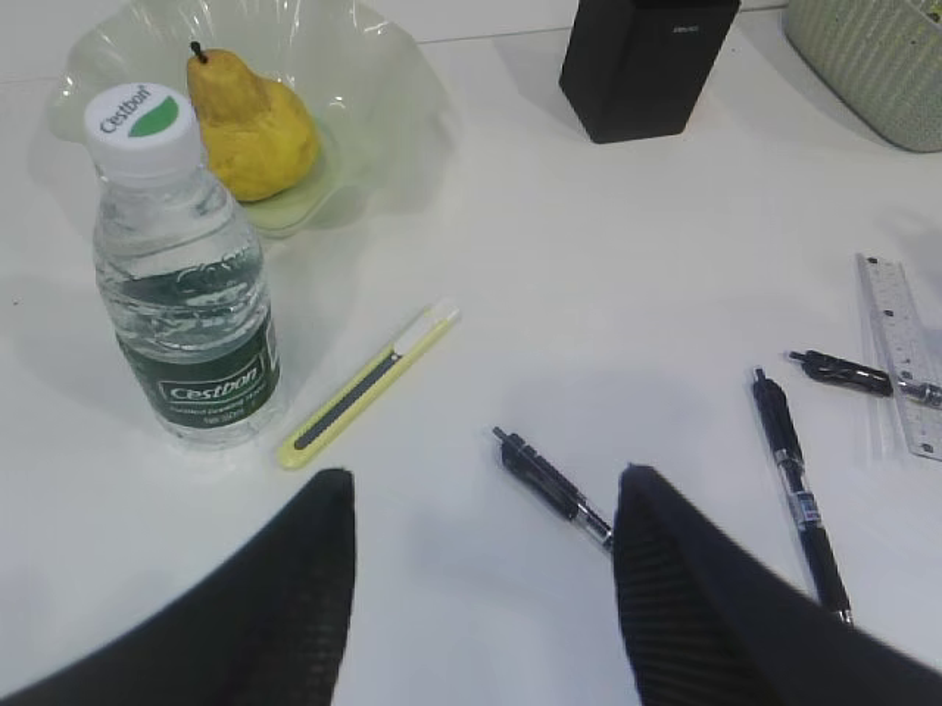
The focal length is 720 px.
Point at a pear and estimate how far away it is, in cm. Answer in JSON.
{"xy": [256, 125], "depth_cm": 40.2}
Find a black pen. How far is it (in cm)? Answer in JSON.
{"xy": [770, 397], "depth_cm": 39.6}
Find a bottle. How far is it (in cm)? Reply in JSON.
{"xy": [178, 250], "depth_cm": 24.7}
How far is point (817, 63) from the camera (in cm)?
59.6
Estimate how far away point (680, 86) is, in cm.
49.3
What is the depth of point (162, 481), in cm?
34.0
